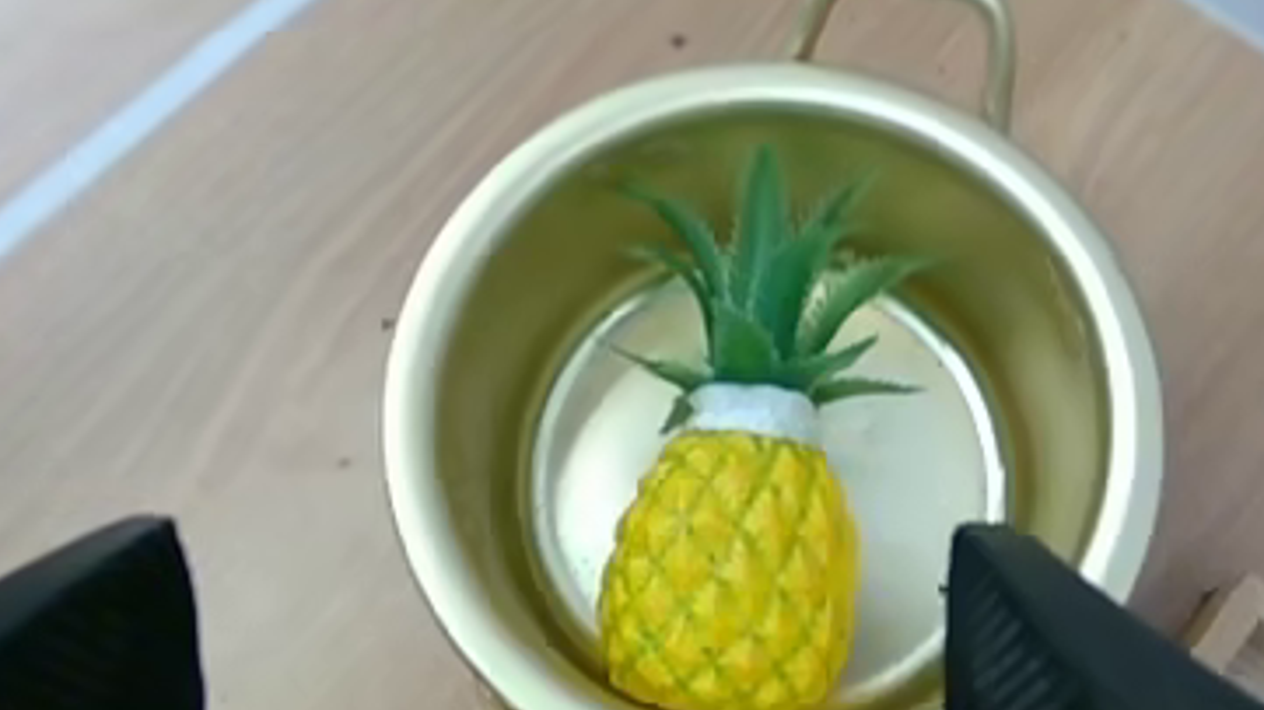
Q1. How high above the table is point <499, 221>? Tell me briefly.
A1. Measured up from the table, point <499, 221> is at 70 mm.

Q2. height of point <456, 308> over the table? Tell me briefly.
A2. Point <456, 308> is 69 mm above the table.

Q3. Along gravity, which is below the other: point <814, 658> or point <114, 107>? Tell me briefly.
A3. Of point <814, 658> and point <114, 107>, point <114, 107> is lower.

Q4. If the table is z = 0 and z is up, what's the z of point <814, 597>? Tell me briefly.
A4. Relative to the table, the height of point <814, 597> is 59 mm.

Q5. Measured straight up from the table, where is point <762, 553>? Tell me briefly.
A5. Measured up from the table, point <762, 553> is at 64 mm.

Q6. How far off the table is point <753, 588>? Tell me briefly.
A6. Measured up from the table, point <753, 588> is at 65 mm.

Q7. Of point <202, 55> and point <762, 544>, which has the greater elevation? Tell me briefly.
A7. The one that's higher is point <762, 544>.

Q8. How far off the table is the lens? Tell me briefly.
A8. The camera is 346 mm above the table.

